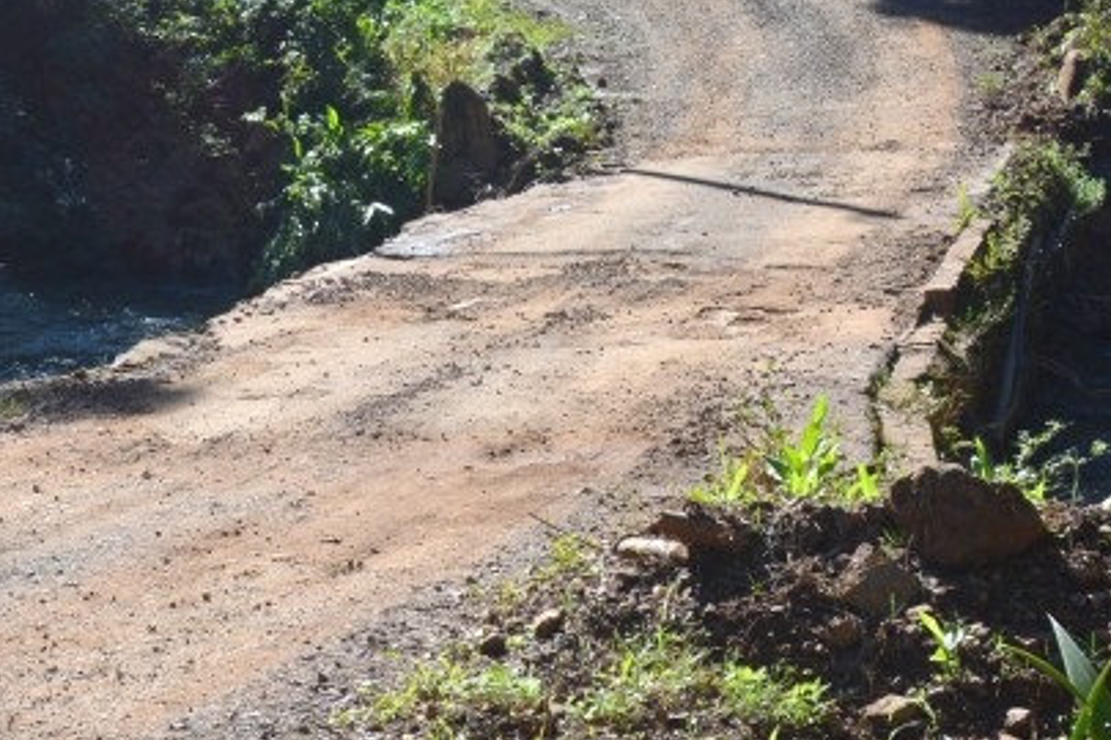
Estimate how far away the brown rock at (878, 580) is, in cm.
675.4
